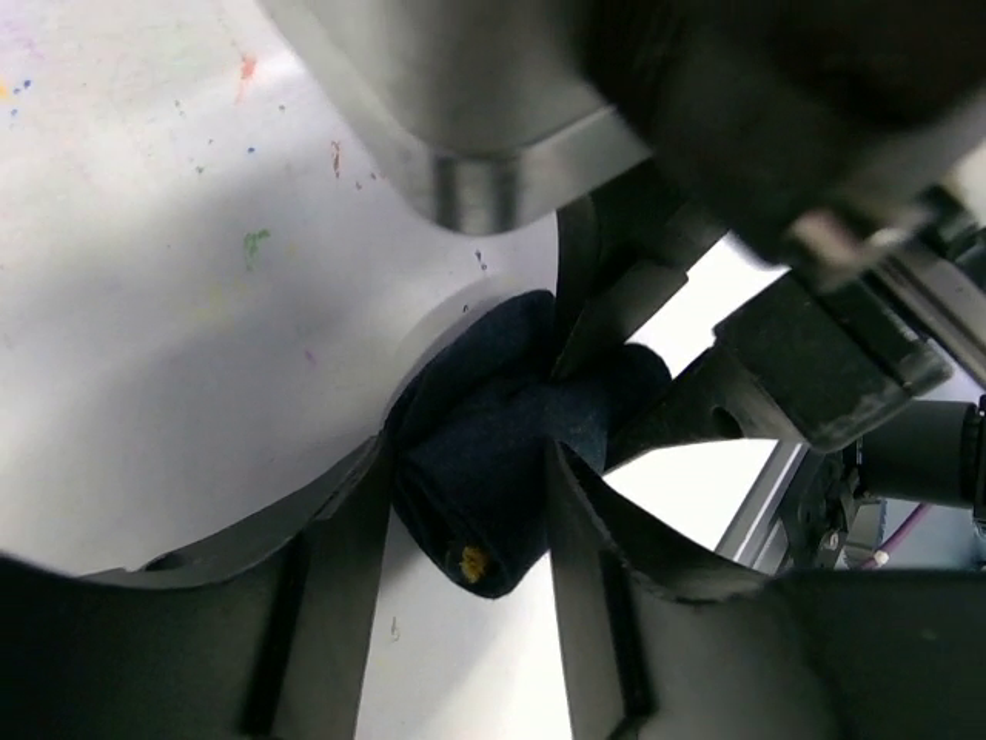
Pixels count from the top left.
The dark navy fabric sock sits 0.01 m from the gripper's fingertips.
